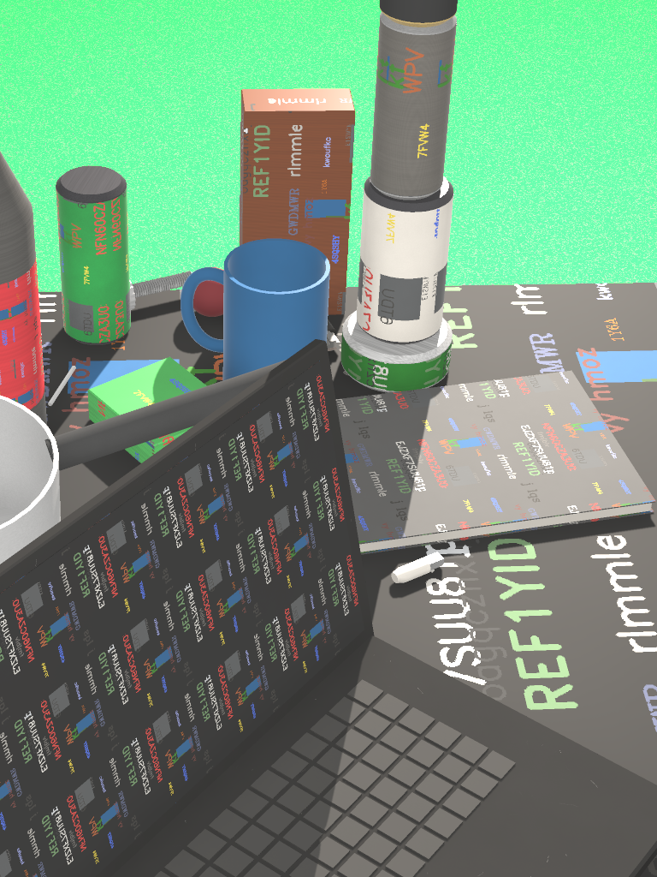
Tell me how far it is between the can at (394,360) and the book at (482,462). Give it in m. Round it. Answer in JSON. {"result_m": 0.1}
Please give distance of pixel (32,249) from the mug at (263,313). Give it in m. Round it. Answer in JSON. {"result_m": 0.2}
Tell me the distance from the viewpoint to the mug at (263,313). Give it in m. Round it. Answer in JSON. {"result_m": 1.3}
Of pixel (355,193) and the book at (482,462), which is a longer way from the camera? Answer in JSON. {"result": "pixel (355,193)"}
